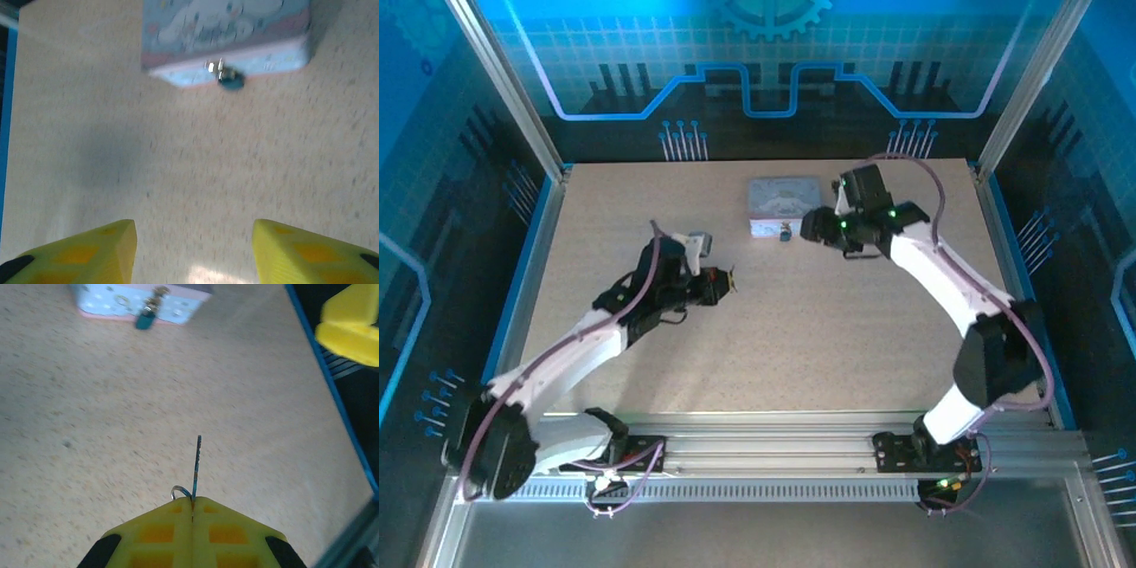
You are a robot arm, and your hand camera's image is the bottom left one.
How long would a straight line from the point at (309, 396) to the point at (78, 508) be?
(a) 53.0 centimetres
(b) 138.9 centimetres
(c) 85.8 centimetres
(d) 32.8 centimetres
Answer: a
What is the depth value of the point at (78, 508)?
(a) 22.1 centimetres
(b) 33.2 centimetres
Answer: a
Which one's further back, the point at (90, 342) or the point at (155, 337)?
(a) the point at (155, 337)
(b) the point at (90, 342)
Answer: a
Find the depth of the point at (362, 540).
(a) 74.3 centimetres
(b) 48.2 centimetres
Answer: b
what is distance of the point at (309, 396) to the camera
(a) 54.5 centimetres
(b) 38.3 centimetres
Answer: a
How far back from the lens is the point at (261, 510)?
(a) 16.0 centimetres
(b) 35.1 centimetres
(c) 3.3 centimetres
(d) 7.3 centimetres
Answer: b
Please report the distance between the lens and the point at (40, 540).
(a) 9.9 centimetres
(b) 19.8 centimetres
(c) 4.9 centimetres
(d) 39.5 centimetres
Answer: b
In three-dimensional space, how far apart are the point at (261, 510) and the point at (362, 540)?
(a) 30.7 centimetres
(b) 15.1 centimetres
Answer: a
